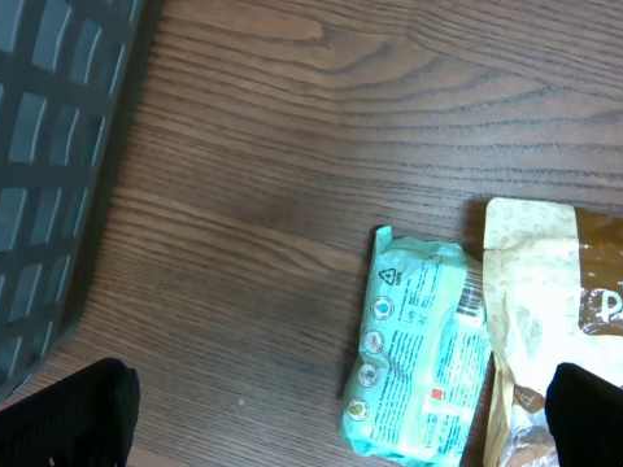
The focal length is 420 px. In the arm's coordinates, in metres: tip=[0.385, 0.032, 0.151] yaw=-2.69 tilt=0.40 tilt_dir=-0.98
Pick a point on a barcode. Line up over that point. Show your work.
Barcode: at (471, 309)
Spot straight below the gripper: (350, 276)
Error right in the picture ≈ 0.066 m
Error up in the picture ≈ -0.013 m
Picture right, in the arm's axes = (cos(yaw), sin(yaw)) = (cos(-2.69), sin(-2.69)) = (-0.900, -0.436)
Picture up, in the arm's axes = (-sin(yaw), cos(yaw)) = (0.436, -0.900)
Move = error right * picture right + error up * picture up = 0.066 * (-0.900, -0.436) + (-0.013) * (0.436, -0.900) = (-0.065, -0.017) m
New position = tip + move = (0.385, 0.032) + (-0.065, -0.017) = (0.320, 0.015) m
Distance to move = sqrt((-0.065)^2 + (-0.017)^2) = 0.067 m
Lined up before the move (within 0.02 m)? 0.067 >= 0.02, so no
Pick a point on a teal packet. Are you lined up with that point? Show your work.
Teal packet: at (414, 387)
Spot straight below the gripper: (350, 276)
Error right in the picture ≈ 0.036 m
Error up in the picture ≈ -0.055 m
Picture right, in the arm's axes = (cos(yaw), sin(yaw)) = (cos(-2.69), sin(-2.69)) = (-0.900, -0.436)
Picture up, in the arm's axes = (-sin(yaw), cos(yaw)) = (0.436, -0.900)
Move = error right * picture right + error up * picture up = 0.036 * (-0.900, -0.436) + (-0.055) * (0.436, -0.900) = (-0.056, 0.034) m
New position = tip + move = (0.385, 0.032) + (-0.056, 0.034) = (0.329, 0.066) m
Distance to move = sqrt((-0.056)^2 + 0.034^2) = 0.066 m
Lined up (within 0.02 m)? 0.066 >= 0.02, so no
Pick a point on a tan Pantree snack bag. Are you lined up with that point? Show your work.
Tan Pantree snack bag: at (618, 292)
Spot straight below the gripper: (350, 276)
Error right in the picture ≈ 0.125 m
Error up in the picture ≈ 0.003 m
Picture right, in the arm's axes = (cos(yaw), sin(yaw)) = (cos(-2.69), sin(-2.69)) = (-0.900, -0.436)
Picture up, in the arm's axes = (-sin(yaw), cos(yaw)) = (0.436, -0.900)
Move = error right * picture right + error up * picture up = 0.125 * (-0.900, -0.436) + 0.003 * (0.436, -0.900) = (-0.111, -0.057) m
New position = tip + move = (0.385, 0.032) + (-0.111, -0.057) = (0.274, -0.025) m
Distance to move = sqrt((-0.111)^2 + (-0.057)^2) = 0.125 m
Lined up (within 0.02 m)? 0.125 >= 0.02, so no
